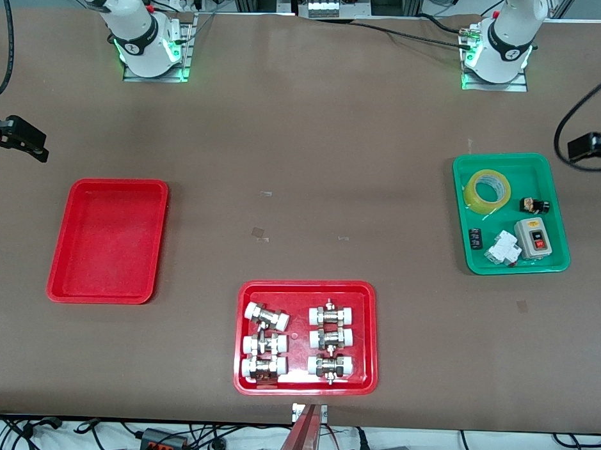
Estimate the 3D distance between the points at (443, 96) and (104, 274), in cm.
106.6
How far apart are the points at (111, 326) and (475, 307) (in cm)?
90.5
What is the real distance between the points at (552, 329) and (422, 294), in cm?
32.6
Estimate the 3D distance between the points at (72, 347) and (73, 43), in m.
0.936
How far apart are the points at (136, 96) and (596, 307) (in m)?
1.390
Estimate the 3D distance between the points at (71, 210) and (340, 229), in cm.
72.3
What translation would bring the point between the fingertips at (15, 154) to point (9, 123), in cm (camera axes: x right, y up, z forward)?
6.4, 2.7, -9.8
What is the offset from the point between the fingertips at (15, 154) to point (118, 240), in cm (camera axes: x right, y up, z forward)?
-3.3, -15.8, 41.8
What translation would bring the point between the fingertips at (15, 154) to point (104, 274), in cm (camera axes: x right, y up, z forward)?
-5.4, -24.4, 38.9
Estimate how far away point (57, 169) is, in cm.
117.2
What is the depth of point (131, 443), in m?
0.950
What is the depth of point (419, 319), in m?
1.036
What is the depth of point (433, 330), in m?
1.028
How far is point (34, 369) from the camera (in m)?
1.000
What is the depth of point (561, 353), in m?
1.011
